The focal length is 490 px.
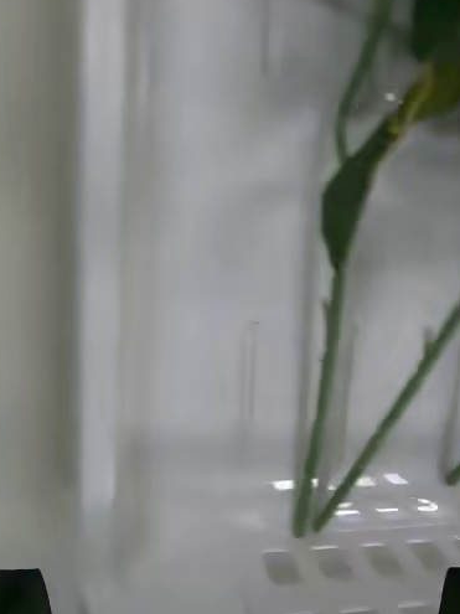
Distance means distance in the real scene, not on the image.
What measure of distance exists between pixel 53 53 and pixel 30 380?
132 millimetres

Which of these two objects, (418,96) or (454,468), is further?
(454,468)

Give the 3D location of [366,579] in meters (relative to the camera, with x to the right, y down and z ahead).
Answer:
(0.063, 0.126, 0.215)

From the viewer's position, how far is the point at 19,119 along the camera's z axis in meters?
0.197

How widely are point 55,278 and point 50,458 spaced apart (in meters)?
0.080

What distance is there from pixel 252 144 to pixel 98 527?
16.8cm

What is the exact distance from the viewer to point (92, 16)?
0.553ft

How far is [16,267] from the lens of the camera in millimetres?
203

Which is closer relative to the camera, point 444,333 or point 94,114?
point 94,114

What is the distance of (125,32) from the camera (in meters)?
0.197

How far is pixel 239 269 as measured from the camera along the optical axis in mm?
215

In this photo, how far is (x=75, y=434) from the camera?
0.215 m

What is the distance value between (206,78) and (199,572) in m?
0.224

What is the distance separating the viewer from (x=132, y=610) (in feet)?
0.754

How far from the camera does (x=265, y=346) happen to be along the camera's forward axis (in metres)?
0.220

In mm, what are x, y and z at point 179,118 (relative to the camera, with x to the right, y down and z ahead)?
(-21, -77, 205)

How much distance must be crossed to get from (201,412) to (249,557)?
75mm

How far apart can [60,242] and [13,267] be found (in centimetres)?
2.2

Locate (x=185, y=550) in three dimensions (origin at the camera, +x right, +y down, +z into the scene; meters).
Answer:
(-0.021, 0.117, 0.226)

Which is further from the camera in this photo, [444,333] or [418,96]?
[444,333]

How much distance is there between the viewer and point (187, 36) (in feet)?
0.664
